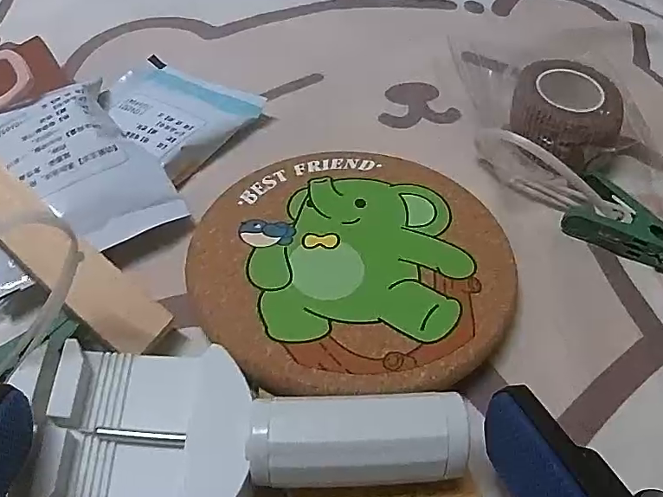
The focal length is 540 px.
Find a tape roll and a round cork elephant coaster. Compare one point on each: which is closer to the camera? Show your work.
Tape roll: at (567, 107), depth ≈ 17.0 cm
Round cork elephant coaster: at (336, 271), depth ≈ 14.5 cm
Compare the depths: 14.5 < 17.0
Closer: round cork elephant coaster
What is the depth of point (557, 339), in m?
0.134
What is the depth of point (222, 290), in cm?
14.3
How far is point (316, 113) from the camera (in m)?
0.205
